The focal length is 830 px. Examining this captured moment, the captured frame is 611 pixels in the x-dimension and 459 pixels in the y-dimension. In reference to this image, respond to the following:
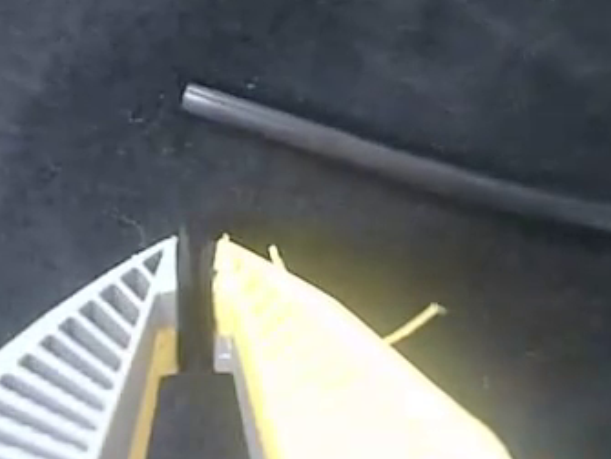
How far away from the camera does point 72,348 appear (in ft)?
0.311

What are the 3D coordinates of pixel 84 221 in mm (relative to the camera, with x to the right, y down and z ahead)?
(-31, -1, 117)

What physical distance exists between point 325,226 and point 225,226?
0.047ft

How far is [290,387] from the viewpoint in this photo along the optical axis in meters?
0.091

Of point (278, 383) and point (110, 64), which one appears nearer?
point (278, 383)

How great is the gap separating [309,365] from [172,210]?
3.5 cm

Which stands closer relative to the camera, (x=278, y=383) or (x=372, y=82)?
(x=278, y=383)

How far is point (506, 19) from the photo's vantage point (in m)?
0.112

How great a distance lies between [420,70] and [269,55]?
0.021 metres

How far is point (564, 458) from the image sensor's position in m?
0.125

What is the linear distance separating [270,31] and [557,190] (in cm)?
4.5

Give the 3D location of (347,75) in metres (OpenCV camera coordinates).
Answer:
(0.006, -0.021, 0.113)

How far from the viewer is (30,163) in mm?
115

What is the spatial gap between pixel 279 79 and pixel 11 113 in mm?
38

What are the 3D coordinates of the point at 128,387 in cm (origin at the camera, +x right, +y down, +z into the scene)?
(-2.0, 1.7, 9.3)

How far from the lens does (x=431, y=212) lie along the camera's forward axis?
117mm

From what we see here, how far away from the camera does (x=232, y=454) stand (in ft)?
0.420

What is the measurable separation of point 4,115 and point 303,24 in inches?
1.72

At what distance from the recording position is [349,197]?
0.117 m

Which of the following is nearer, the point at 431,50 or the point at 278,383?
the point at 278,383

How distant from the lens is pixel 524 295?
12.0 centimetres
